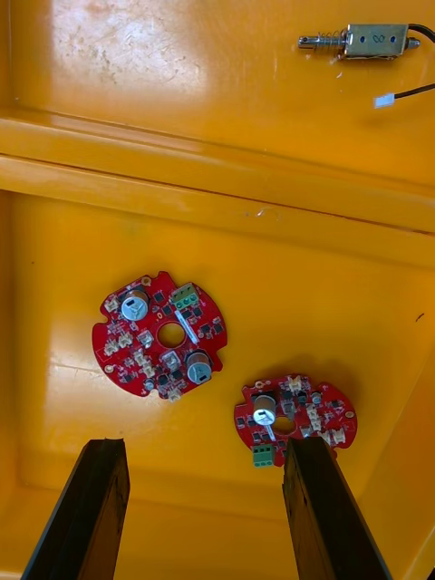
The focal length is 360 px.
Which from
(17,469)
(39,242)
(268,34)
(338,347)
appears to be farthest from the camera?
(17,469)

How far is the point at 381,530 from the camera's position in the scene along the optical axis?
10.96 inches

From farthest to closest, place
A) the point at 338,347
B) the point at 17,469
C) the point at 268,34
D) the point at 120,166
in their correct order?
the point at 17,469 → the point at 338,347 → the point at 268,34 → the point at 120,166

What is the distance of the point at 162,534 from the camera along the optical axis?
30.3cm

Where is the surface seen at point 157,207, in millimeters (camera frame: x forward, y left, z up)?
(161, 23, 33)

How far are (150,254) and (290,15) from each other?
155 millimetres

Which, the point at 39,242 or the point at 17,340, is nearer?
the point at 39,242

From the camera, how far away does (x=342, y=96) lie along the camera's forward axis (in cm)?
20.0

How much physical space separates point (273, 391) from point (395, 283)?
0.374 ft

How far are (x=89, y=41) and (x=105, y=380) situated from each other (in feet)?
0.731

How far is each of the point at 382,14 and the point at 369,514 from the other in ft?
1.175

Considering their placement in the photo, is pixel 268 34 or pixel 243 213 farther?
pixel 268 34

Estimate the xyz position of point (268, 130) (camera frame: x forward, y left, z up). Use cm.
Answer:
(20.7, -3.5, 8.8)

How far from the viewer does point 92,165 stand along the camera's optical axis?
0.508ft

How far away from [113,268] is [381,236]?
0.163 meters

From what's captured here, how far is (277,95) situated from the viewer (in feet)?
0.658

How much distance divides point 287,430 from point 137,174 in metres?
0.226

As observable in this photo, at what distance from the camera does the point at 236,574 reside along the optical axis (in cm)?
28.8

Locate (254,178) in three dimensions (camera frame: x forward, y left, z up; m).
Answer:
(0.155, -0.020, 0.045)

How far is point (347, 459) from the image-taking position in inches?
11.60

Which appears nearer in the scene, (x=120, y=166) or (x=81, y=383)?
(x=120, y=166)

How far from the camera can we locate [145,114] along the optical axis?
206 millimetres

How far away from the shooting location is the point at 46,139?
151 mm
